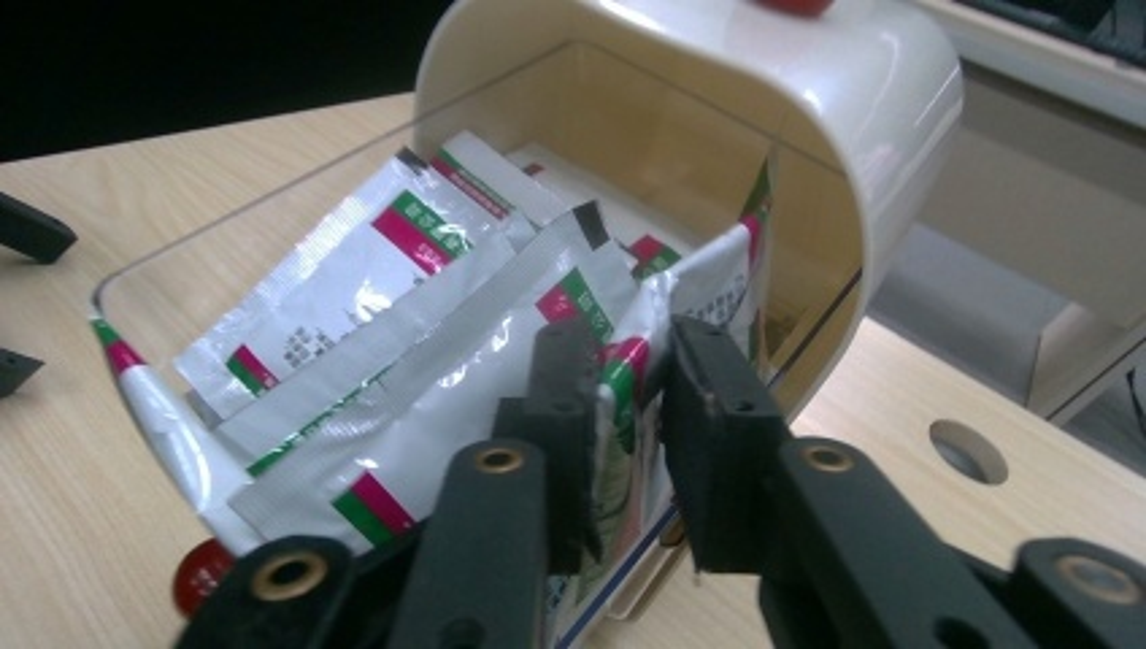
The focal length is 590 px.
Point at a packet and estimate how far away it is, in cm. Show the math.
Location: (406, 223)
Edge pixels: (185, 377), (455, 188)
Size in pixels = sqrt((455 - 185)**2 + (377 - 188)**2) = 330 px
Real size ~ 8.2 cm
Depth = focal length * real size / size in pixels = 590 * 8.2 / 330 = 14.7 cm
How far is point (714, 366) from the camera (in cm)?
8.4
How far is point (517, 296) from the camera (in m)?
0.12
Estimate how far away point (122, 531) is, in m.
0.22
